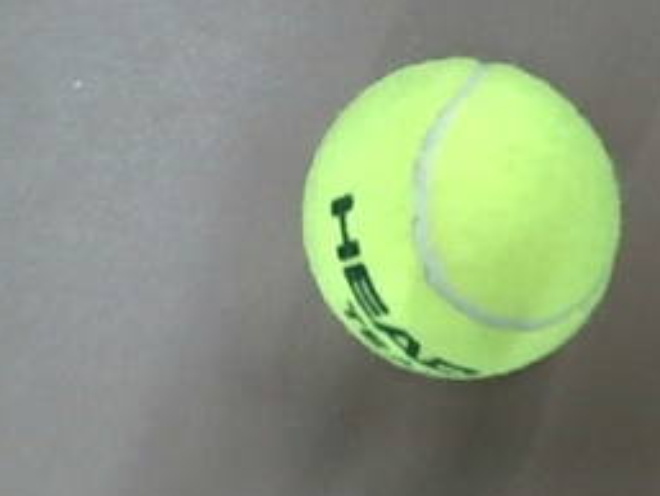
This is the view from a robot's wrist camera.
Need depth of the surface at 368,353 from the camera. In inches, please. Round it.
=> 8 in
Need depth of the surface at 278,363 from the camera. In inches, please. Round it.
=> 8 in
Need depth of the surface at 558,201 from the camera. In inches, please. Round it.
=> 6 in
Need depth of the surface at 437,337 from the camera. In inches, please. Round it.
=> 6 in
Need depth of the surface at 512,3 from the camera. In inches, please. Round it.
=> 8 in
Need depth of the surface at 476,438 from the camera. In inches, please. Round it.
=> 8 in
